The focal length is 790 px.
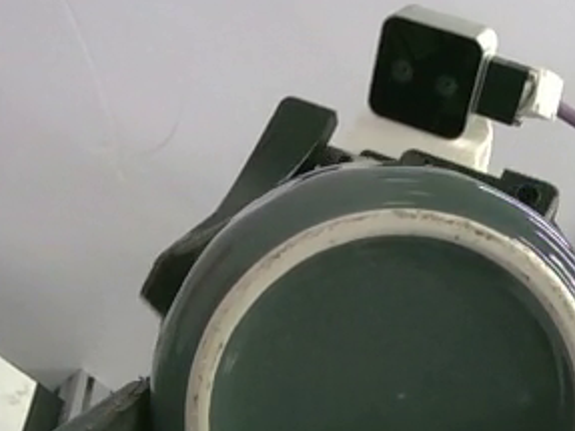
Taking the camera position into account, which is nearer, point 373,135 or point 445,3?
point 373,135

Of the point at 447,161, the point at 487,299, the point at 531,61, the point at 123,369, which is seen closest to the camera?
the point at 487,299

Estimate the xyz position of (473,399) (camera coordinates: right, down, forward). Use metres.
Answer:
(0.030, 0.030, 0.122)

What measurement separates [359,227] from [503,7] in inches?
27.09

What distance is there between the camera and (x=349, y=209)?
122 mm

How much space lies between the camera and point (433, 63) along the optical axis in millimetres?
302

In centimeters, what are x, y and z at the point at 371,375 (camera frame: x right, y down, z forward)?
(1.3, 2.6, 12.3)

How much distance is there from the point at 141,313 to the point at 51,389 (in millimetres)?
123

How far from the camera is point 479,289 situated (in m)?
0.121

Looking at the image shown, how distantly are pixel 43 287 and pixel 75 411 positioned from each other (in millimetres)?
126

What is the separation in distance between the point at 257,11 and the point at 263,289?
0.639 metres

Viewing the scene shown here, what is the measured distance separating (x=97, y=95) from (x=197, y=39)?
0.103m

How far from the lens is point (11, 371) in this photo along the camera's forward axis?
0.747 m

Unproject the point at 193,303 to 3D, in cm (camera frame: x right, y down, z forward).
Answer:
(-1.5, 1.4, 12.6)

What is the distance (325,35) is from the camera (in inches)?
29.35

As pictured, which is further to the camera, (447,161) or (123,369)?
(123,369)

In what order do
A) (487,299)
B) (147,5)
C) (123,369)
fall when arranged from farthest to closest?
(123,369) → (147,5) → (487,299)

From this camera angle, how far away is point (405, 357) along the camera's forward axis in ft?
0.402

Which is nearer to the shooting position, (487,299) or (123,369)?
(487,299)

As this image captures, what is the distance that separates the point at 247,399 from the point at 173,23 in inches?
25.28

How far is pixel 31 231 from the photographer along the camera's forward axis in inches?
30.92

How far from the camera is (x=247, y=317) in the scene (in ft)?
0.409

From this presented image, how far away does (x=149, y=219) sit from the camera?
0.794m
